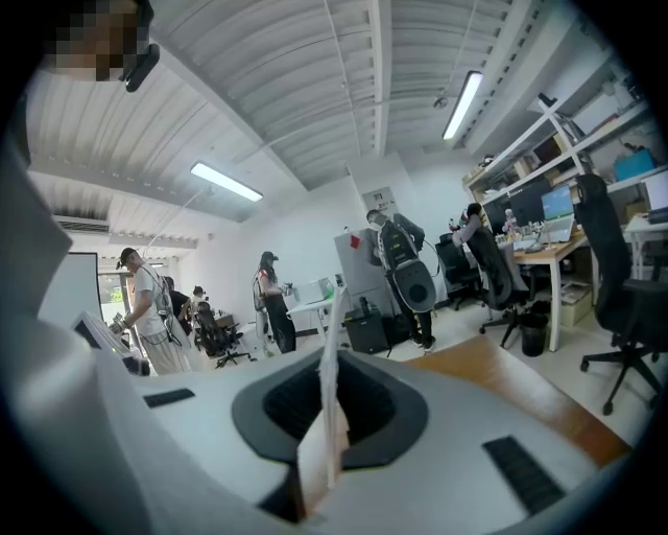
From the surface at 205,250 to the surface at 418,345 it is 489cm.
The distance between the lens and the surface at 418,345 is 150cm.
From where the picture was taken, the surface at 242,328 is about 264cm away.
The actual distance between the surface at 295,199 and the surface at 242,328 is close to 272cm.
Of the two, the surface at 295,199 and the surface at 205,250, the one nearest the camera is the surface at 295,199.
